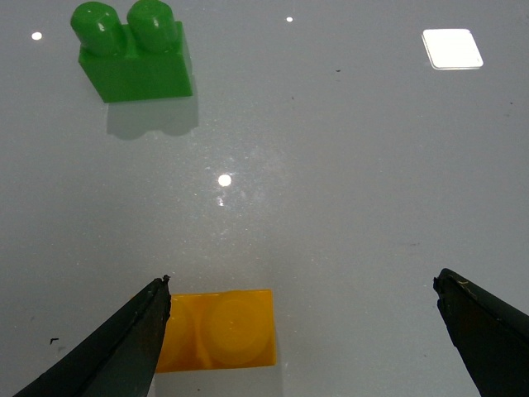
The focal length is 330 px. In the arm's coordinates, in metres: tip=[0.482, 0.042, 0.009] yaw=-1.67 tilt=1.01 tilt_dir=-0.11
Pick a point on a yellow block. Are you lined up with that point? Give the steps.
Yellow block: at (223, 330)
Where the gripper would land, going straight down: (272, 318)
Gap right in the picture ≈ -0.022 m
Gap up in the picture ≈ -0.014 m
Picture right, in the arm's axes = (cos(yaw), sin(yaw)) = (cos(-1.67), sin(-1.67)) = (-0.099, -0.995)
Picture up, in the arm's axes = (-sin(yaw), cos(yaw)) = (0.995, -0.099)
Move = gap right × picture right + gap up × picture up = -0.022 × (-0.099, -0.995) + (-0.014) × (0.995, -0.099) = (-0.012, 0.023) m
Target = tip + move = (0.482, 0.042) + (-0.012, 0.023) = (0.470, 0.065) m
Distance to move = √((-0.012)² + 0.023²) = 0.026 m
Lined up (within 0.02 m)? 0.026 ≥ 0.02, so no
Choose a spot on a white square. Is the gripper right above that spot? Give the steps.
White square: at (452, 50)
Where the gripper would land, going straight down: (272, 318)
Gap right in the picture ≈ 0.146 m
Gap up in the picture ≈ 0.211 m
Picture right, in the arm's axes = (cos(yaw), sin(yaw)) = (cos(-1.67), sin(-1.67)) = (-0.099, -0.995)
Picture up, in the arm's axes = (-sin(yaw), cos(yaw)) = (0.995, -0.099)
Move = gap right × picture right + gap up × picture up = 0.146 × (-0.099, -0.995) + 0.211 × (0.995, -0.099) = (0.195, -0.166) m
Target = tip + move = (0.482, 0.042) + (0.195, -0.166) = (0.677, -0.124) m
Distance to move = √(0.195² + (-0.166)²) = 0.256 m
Lined up (within 0.02 m)? 0.256 ≥ 0.02, so no
